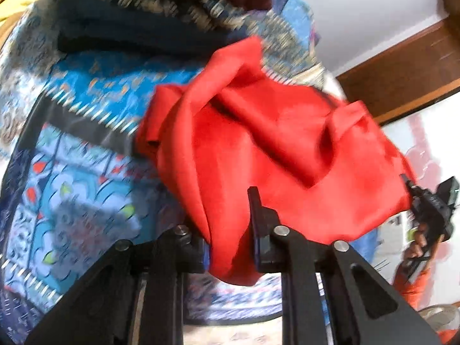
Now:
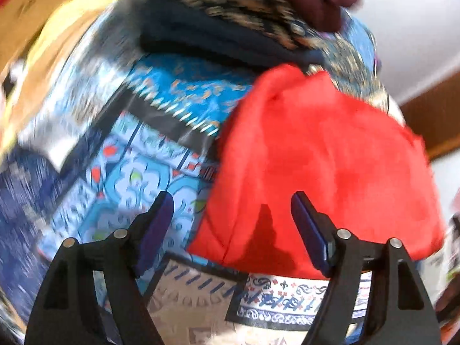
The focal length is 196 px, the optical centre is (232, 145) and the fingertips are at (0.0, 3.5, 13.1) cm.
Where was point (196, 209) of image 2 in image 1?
[127, 215]
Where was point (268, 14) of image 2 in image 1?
out of view
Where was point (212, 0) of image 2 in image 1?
out of view
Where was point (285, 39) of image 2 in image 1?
[204, 21]
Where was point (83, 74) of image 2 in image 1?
[4, 90]
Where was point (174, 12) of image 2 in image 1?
[87, 8]
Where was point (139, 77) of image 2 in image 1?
[56, 83]
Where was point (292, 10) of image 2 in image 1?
out of view
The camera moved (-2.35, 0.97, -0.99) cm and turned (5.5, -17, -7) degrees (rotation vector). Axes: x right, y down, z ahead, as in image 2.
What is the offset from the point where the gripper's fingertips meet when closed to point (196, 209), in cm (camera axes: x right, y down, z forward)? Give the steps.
Match in image 1: (127, 215)
Lens distortion: too large to triangulate
Depth by eye ≈ 20.1 cm
Right of the camera ≈ -3.8 cm
Down from the camera ≈ 6.9 cm
Offset = (right, down, depth) − fingertips = (-3.8, 6.9, 20.1) − (0.0, 3.5, 13.1) = (-3.8, 3.4, 7.0) cm
Would closing now pinch that exact spot? no
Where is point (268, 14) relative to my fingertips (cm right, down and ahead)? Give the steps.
Match in image 1: out of view, so can't triangulate
Depth by eye ≈ 17.8 cm
Right of the camera ≈ 4.1 cm
Down from the camera ≈ -14.5 cm
Offset = (right, down, depth) − fingertips = (4.1, -14.5, 17.8) − (0.0, 3.5, 13.1) = (4.1, -18.0, 4.7) cm
Would closing now pinch that exact spot? no
